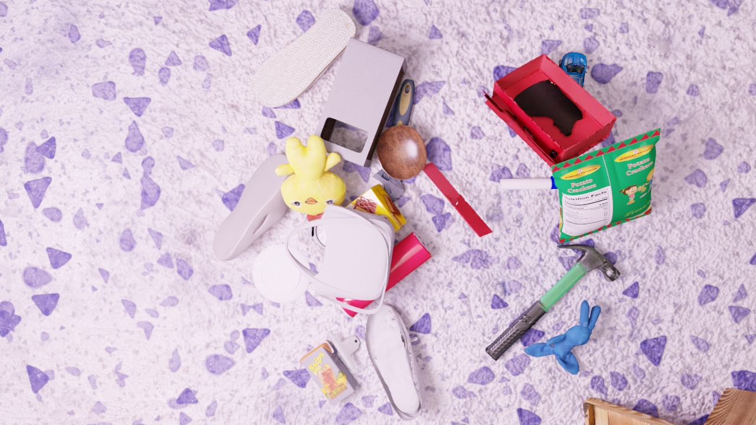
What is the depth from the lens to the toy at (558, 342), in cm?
113.4
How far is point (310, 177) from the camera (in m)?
1.055
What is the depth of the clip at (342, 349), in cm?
121.1
